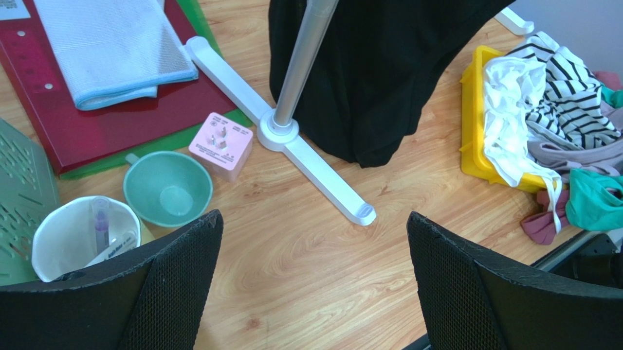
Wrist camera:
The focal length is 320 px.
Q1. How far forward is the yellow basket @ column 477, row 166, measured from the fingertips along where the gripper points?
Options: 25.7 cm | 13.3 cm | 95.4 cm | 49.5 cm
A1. 25.7 cm

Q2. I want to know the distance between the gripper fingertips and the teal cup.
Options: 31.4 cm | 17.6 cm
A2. 31.4 cm

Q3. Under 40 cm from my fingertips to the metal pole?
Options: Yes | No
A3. Yes

